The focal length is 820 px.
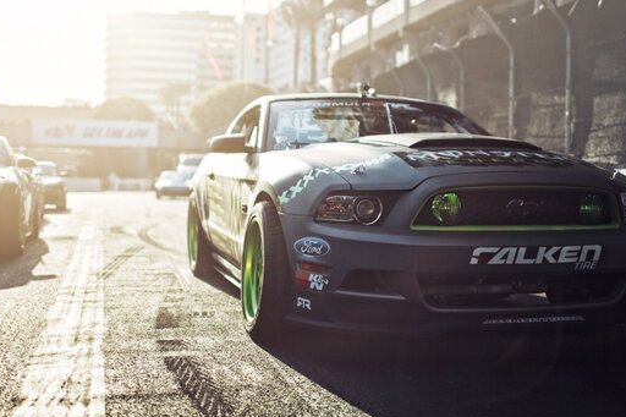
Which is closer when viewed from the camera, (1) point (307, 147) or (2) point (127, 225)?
(1) point (307, 147)

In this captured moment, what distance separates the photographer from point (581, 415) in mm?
3085

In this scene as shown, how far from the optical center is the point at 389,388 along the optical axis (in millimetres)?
3471

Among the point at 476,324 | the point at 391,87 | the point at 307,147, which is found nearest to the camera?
the point at 476,324

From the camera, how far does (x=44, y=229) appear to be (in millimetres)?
13502

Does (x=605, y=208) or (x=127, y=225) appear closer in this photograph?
(x=605, y=208)

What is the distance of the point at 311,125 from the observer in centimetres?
531

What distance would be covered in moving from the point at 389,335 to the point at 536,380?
0.68m

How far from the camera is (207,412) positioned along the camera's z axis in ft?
10.2

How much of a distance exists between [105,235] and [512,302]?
911 centimetres

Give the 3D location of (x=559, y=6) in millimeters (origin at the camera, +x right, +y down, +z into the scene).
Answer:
(3464, -2836, 11594)

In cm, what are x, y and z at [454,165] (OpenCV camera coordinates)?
(65, -20, 379)

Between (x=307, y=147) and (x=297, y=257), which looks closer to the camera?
(x=297, y=257)

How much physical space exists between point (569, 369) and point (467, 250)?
833 millimetres

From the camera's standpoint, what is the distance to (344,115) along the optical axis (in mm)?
5446

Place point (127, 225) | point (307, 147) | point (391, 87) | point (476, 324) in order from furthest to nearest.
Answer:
point (391, 87) > point (127, 225) > point (307, 147) > point (476, 324)

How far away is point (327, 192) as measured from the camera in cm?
381

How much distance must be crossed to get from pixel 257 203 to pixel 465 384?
159 centimetres

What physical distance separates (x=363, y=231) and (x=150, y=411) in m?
1.19

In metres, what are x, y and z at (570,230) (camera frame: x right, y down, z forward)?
(1.16, 0.10, 3.71)

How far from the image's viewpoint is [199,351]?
4165 mm

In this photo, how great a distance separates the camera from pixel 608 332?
4674 mm

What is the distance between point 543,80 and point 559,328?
29.1 feet
